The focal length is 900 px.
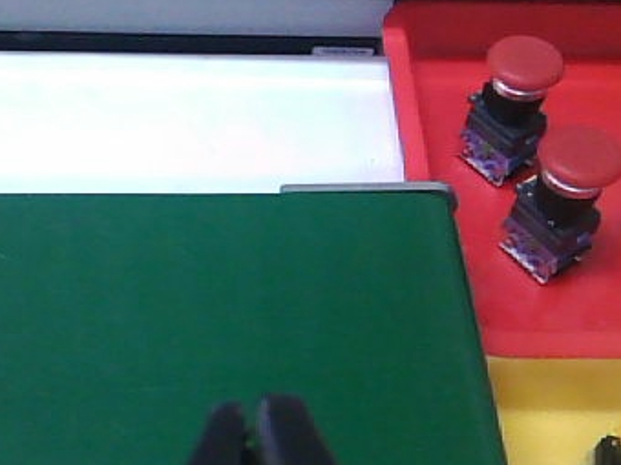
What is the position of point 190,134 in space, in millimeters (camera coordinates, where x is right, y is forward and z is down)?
(-69, 513, -57)

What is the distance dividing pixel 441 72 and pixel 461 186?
9.4cm

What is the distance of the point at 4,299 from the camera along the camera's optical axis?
0.354 metres

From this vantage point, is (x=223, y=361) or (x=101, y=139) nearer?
(x=223, y=361)

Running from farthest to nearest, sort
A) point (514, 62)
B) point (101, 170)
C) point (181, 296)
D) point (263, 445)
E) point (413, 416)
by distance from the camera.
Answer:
1. point (101, 170)
2. point (514, 62)
3. point (181, 296)
4. point (413, 416)
5. point (263, 445)

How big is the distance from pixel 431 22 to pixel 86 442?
0.334m

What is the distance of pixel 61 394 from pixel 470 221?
243mm

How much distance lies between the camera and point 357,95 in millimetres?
544

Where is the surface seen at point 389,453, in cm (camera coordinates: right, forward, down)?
(2.8, 32.7, 7.9)

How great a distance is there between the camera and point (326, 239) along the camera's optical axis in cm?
38.5

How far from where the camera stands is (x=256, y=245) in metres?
0.381

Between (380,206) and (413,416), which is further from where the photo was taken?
(380,206)

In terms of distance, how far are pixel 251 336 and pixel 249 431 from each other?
0.818 ft

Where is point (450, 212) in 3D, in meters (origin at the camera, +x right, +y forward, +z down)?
(0.061, 0.401, -0.009)

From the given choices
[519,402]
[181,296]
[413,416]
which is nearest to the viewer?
[413,416]

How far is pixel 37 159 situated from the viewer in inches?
19.39

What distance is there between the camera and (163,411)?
330mm

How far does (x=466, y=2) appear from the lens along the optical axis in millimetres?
527

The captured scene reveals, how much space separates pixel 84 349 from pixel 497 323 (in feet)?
0.671

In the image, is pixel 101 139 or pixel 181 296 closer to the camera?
pixel 181 296

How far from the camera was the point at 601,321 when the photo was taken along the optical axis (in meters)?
0.448

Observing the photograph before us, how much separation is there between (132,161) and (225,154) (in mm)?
53

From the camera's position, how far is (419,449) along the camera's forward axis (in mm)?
328
